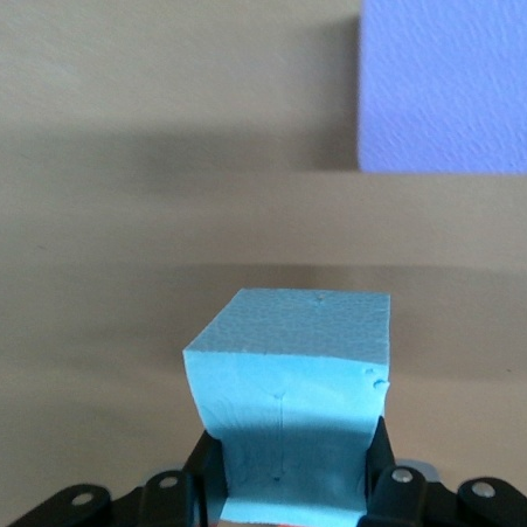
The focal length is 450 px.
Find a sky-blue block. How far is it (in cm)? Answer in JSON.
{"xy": [286, 368], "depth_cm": 12.7}
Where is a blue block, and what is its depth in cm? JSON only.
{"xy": [456, 69], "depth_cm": 14.0}
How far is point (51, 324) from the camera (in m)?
0.245
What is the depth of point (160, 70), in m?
0.196
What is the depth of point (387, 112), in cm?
14.5
